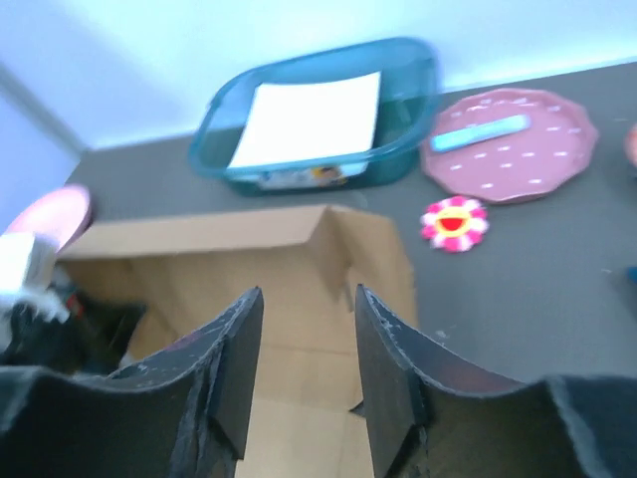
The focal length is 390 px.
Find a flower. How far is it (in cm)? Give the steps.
Location: (454, 221)
Edge pixels: (422, 224), (487, 224)
Span in the image = 487 - 422 = 65 px
Real span ≈ 7.1 cm
Depth = focal length × real span / span in the image = 390 × 7.1 / 65 = 42.6 cm
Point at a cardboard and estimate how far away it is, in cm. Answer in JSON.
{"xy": [191, 264], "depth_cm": 40.5}
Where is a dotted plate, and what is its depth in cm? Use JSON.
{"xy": [521, 166], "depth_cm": 47.0}
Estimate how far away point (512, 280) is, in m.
0.404
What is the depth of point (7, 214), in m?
0.766
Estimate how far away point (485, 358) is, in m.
0.371
